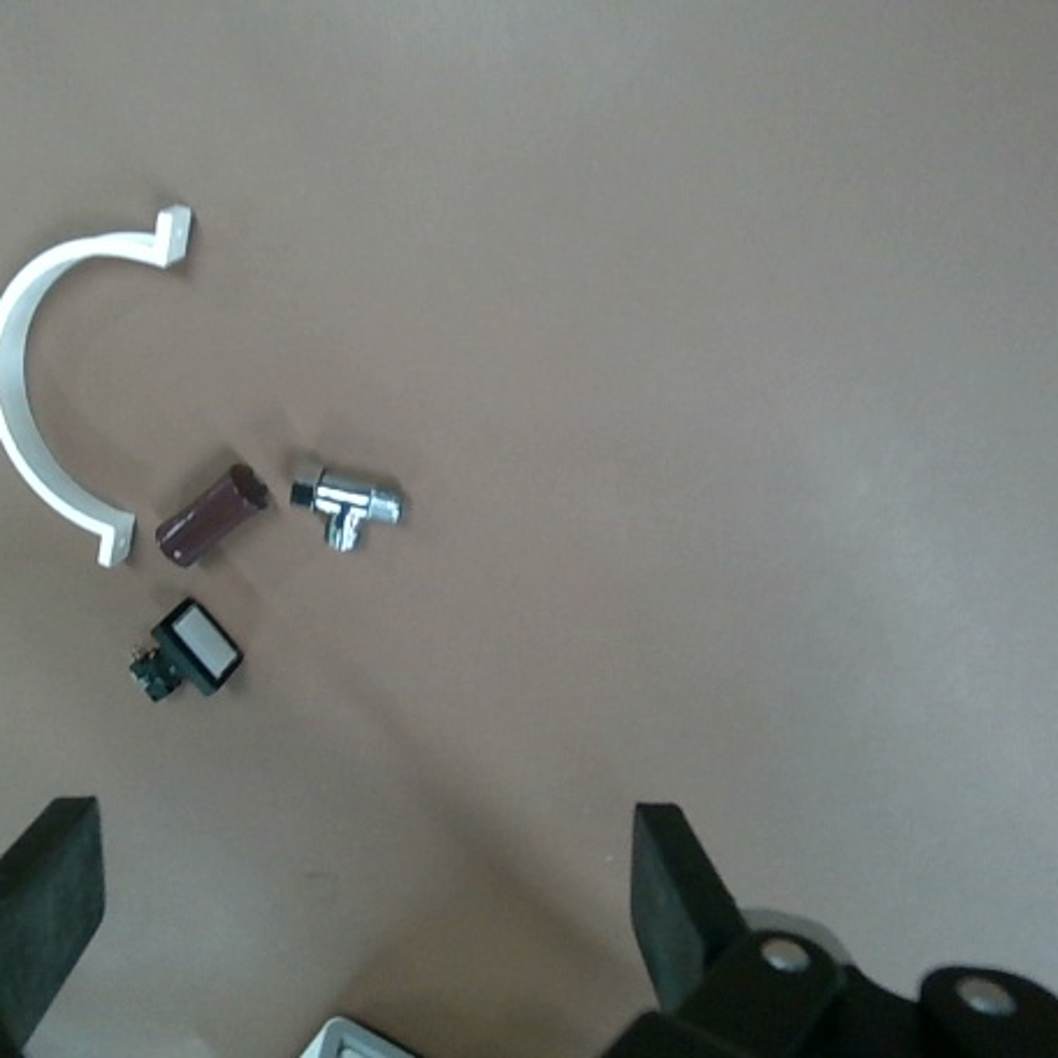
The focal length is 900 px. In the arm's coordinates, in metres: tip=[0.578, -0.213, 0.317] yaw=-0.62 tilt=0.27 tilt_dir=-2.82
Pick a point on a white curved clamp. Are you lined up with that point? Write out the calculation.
White curved clamp: at (165, 247)
Where the gripper would land: (500, 446)
Gap right in the image ≈ -0.163 m
Gap up in the image ≈ 0.103 m
Image right, in the arm's axes = (cos(yaw), sin(yaw)) = (cos(-0.62), sin(-0.62)) = (0.814, -0.581)
Image up, in the arm's axes = (-sin(yaw), cos(yaw)) = (0.581, 0.814)
Move = gap right × image right + gap up × image up = -0.163 × (0.814, -0.581) + 0.103 × (0.581, 0.814) = (-0.073, 0.179) m
New position = tip + move = (0.578, -0.213) + (-0.073, 0.179) = (0.505, -0.034) m
Distance to move = √((-0.073)² + 0.179²) = 0.193 m
Lined up (within 0.02 m)? 0.193 ≥ 0.02, so no
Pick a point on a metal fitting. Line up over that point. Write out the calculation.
Metal fitting: at (351, 502)
Where the gripper would land: (500, 446)
Gap right in the image ≈ -0.076 m
Gap up in the image ≈ -0.027 m
Image right, in the arm's axes = (cos(yaw), sin(yaw)) = (cos(-0.62), sin(-0.62)) = (0.814, -0.581)
Image up, in the arm's axes = (-sin(yaw), cos(yaw)) = (0.581, 0.814)
Move = gap right × image right + gap up × image up = -0.076 × (0.814, -0.581) + (-0.027) × (0.581, 0.814) = (-0.078, 0.022) m
New position = tip + move = (0.578, -0.213) + (-0.078, 0.022) = (0.500, -0.191) m
Distance to move = √((-0.078)² + 0.022²) = 0.081 m
Lined up before moving (within 0.02 m)? 0.081 ≥ 0.02, so no
